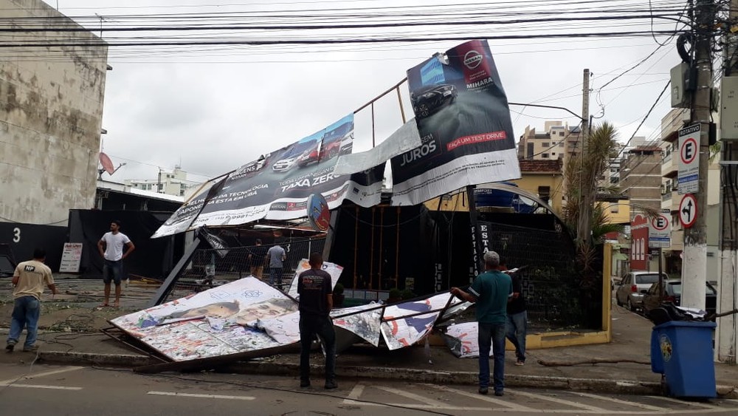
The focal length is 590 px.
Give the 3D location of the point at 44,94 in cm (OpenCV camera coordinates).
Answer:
(-1523, -534, 2781)

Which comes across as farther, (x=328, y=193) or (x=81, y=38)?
(x=81, y=38)

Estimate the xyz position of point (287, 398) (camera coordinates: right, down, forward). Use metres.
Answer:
(-0.93, 2.16, 6.73)

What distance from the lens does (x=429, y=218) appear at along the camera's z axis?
14719 millimetres

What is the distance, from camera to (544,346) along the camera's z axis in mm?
10531

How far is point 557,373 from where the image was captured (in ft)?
27.7

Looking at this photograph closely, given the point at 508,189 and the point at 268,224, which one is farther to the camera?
the point at 268,224

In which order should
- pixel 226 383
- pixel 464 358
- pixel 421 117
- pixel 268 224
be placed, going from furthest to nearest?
pixel 268 224
pixel 421 117
pixel 464 358
pixel 226 383

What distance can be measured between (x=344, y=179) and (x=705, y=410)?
803 cm

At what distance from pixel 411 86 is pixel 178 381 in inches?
288

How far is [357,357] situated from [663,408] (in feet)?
13.4

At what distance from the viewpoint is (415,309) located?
903cm

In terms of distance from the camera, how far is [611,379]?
8125 mm

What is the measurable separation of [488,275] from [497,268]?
43 cm

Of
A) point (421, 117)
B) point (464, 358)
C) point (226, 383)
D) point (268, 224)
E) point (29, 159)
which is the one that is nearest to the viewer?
point (226, 383)

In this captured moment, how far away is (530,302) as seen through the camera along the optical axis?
11766 millimetres

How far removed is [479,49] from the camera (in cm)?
1155

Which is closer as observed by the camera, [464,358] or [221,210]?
[464,358]

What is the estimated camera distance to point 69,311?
39.4 feet

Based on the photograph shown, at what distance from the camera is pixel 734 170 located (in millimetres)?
10117

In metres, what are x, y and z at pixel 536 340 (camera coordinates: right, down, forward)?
(2.97, 2.33, 10.47)

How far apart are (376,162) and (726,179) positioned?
6.24 metres

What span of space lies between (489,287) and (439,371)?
66.2 inches
